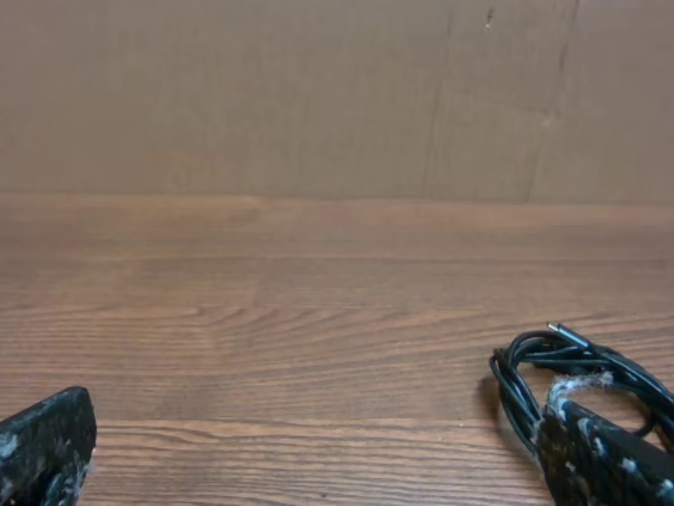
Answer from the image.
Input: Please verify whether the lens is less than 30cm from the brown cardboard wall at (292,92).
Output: no
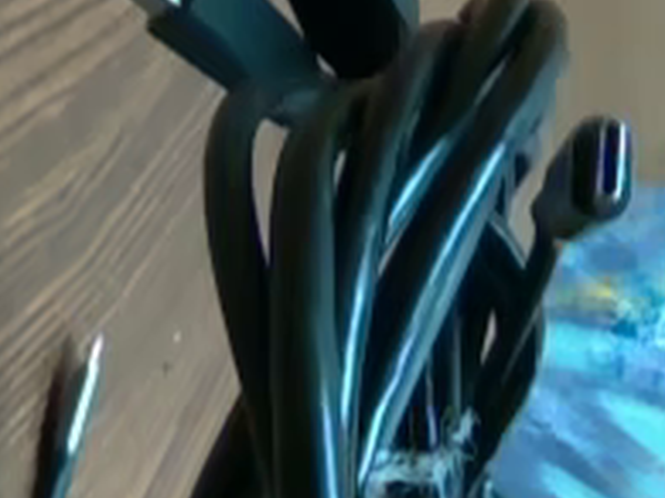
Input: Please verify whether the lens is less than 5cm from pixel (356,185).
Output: no
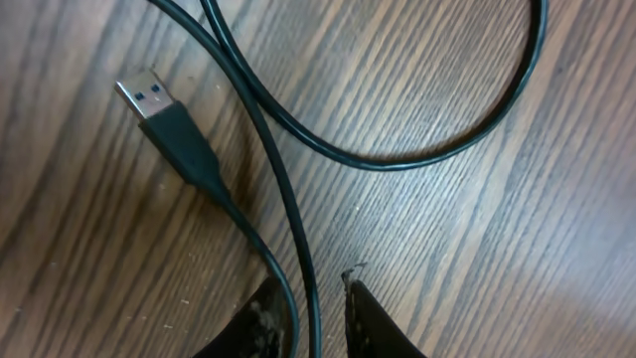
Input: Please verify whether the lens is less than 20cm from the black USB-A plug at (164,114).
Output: yes
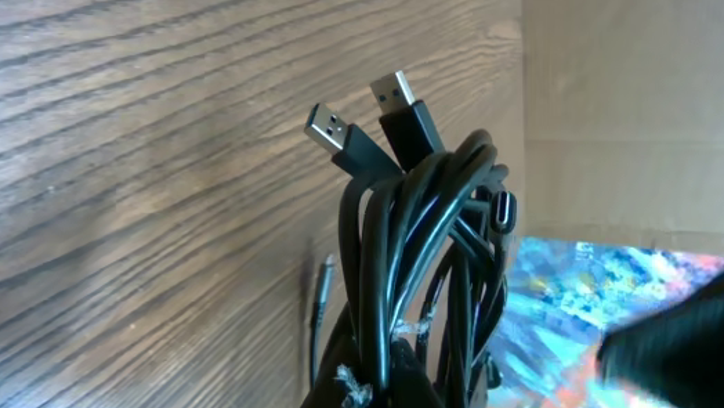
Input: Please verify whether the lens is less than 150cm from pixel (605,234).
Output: yes
